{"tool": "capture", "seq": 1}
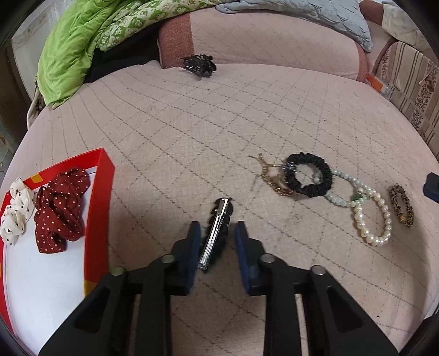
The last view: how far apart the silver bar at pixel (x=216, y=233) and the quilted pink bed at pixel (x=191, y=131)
126 mm

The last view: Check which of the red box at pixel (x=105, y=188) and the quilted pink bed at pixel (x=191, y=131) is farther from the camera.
the quilted pink bed

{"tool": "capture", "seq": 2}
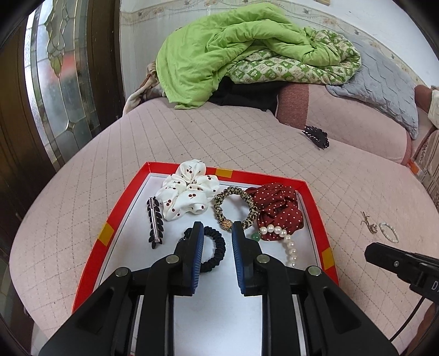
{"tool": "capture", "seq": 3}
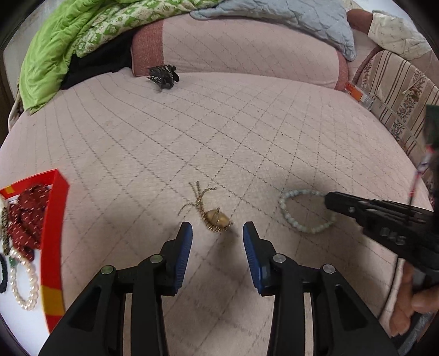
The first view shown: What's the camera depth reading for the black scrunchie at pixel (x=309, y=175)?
156 mm

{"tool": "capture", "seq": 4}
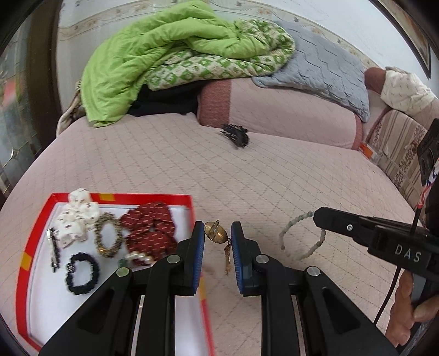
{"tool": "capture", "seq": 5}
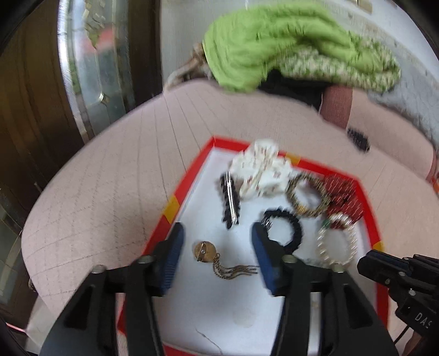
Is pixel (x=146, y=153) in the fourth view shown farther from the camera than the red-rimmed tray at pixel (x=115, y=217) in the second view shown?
yes

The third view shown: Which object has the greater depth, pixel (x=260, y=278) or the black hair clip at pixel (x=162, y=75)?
the black hair clip at pixel (x=162, y=75)

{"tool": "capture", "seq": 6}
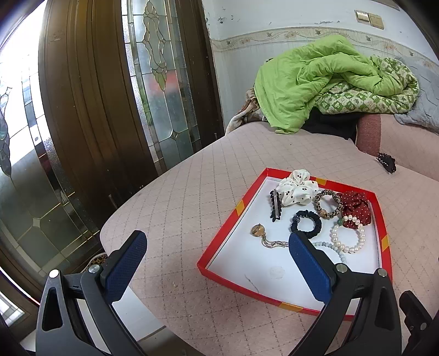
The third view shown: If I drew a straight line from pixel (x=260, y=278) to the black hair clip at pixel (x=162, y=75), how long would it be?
350 mm

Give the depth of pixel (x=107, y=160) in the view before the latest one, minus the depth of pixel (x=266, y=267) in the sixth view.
45 mm

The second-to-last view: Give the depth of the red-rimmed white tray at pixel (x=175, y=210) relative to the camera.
169 mm

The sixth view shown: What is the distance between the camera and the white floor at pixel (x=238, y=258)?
219 mm

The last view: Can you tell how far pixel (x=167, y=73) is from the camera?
727 mm

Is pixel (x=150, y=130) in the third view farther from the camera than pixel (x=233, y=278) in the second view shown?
yes

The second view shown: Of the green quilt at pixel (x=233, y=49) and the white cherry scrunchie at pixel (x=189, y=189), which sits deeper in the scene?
the green quilt

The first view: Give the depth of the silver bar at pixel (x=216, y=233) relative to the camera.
117 mm

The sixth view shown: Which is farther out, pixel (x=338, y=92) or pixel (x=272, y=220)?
pixel (x=338, y=92)

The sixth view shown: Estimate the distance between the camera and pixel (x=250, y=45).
784 mm

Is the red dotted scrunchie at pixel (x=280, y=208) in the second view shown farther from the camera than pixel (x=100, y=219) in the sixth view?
no

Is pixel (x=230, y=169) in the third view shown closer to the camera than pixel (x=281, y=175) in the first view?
no

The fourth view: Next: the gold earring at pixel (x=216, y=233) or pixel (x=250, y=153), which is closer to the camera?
the gold earring at pixel (x=216, y=233)

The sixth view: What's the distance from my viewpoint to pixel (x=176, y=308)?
174 mm

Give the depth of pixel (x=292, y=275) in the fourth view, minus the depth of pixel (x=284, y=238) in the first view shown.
-54 mm

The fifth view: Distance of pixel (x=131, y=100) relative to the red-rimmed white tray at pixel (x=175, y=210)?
825 mm

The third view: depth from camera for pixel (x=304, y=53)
377 mm

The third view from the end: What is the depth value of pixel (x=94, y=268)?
144 mm

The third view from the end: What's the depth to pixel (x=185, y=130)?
477 mm

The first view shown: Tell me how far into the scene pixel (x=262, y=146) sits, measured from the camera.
176 mm

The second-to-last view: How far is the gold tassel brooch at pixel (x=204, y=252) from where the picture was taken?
143 mm

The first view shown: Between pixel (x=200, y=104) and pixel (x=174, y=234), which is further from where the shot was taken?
pixel (x=200, y=104)

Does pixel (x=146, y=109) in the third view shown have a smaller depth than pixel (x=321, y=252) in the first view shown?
no

